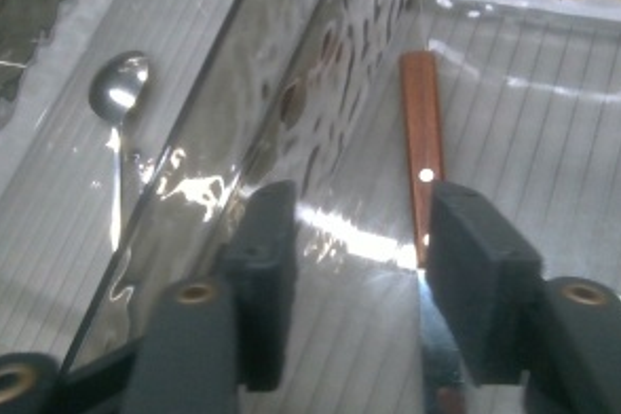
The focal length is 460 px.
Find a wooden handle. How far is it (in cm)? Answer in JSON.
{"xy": [419, 62], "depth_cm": 21.4}
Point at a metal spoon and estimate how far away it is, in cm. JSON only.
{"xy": [123, 74], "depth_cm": 26.2}
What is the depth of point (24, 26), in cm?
25.9
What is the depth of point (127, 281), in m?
0.138
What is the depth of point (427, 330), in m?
0.177
